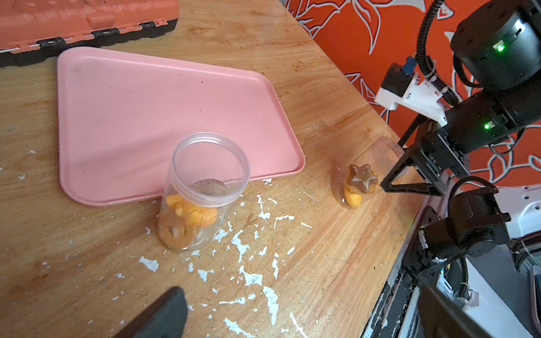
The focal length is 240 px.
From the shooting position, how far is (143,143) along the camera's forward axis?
32.6 centimetres

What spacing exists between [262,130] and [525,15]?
34.5cm

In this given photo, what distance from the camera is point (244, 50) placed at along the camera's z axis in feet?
1.73

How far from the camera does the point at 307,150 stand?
1.472 ft

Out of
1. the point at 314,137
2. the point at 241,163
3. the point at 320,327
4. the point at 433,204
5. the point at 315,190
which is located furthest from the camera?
the point at 433,204

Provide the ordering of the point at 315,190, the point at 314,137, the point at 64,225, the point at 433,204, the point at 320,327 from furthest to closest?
the point at 433,204 > the point at 314,137 > the point at 315,190 > the point at 320,327 > the point at 64,225

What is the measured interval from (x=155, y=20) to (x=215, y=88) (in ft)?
0.43

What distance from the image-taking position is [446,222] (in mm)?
406

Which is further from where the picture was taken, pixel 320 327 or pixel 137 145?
pixel 137 145

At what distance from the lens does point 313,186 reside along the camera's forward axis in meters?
0.41

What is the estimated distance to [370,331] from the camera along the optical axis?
1.047 feet

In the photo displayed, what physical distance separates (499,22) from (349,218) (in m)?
0.31

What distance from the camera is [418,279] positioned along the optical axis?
15.31 inches

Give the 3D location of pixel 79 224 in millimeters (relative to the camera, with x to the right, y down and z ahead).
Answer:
(-184, 50, 260)

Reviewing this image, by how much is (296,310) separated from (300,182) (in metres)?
0.18

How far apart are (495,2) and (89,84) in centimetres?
47.2

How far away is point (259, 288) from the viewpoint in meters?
0.29

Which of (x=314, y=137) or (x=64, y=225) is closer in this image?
(x=64, y=225)

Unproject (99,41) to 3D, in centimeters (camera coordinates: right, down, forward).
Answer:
(-23.5, -16.8, 36.2)

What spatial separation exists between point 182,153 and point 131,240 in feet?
0.40

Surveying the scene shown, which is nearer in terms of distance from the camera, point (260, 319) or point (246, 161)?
point (246, 161)

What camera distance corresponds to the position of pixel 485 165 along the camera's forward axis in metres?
0.58

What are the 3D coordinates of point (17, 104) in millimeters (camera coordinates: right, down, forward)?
(-272, -67, 295)
